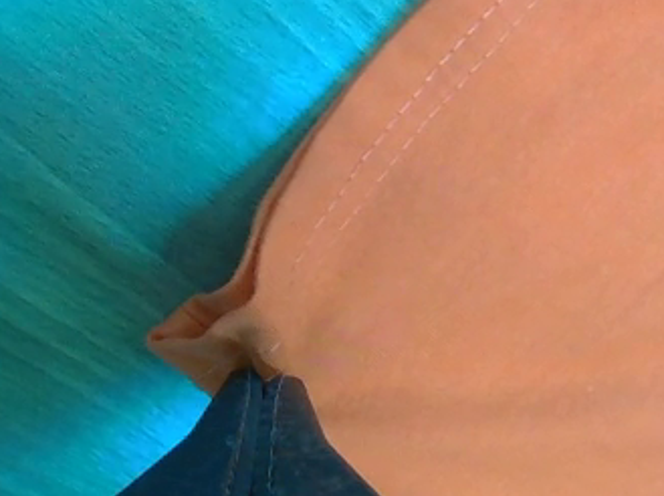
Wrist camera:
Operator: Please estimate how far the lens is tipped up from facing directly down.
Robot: 23°
